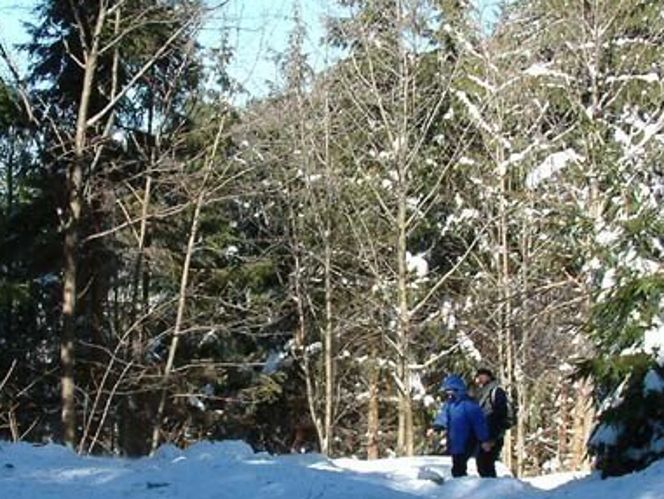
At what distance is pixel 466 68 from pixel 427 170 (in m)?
2.63

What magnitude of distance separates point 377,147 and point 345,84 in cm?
183

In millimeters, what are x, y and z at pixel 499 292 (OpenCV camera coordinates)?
(3659, 952, 20015)

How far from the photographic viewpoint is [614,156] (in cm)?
1860

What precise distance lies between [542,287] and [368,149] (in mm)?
11415

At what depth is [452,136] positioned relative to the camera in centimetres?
2362

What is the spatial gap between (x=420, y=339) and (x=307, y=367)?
384 cm

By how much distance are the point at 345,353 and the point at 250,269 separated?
345 centimetres

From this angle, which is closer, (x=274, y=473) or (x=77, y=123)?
(x=274, y=473)

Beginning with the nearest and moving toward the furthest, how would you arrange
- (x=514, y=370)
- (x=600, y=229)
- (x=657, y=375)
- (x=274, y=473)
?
(x=274, y=473) < (x=657, y=375) < (x=600, y=229) < (x=514, y=370)

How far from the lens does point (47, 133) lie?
18.2 m

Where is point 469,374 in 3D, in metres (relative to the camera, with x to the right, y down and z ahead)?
(3.43, 3.12, 22.63)

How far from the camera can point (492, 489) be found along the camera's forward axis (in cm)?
746

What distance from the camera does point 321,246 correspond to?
80.6ft

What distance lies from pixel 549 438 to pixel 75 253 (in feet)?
52.2

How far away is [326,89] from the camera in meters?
23.3

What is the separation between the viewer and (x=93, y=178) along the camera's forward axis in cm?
1758

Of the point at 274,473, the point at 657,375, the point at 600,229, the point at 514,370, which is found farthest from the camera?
the point at 514,370

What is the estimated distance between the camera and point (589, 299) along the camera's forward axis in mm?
13027

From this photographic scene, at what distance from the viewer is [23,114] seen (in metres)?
16.4

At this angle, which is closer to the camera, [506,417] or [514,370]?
[506,417]

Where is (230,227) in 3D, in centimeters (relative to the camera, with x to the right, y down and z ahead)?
(-279, -59, 2494)

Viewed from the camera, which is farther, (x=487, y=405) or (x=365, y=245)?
(x=365, y=245)
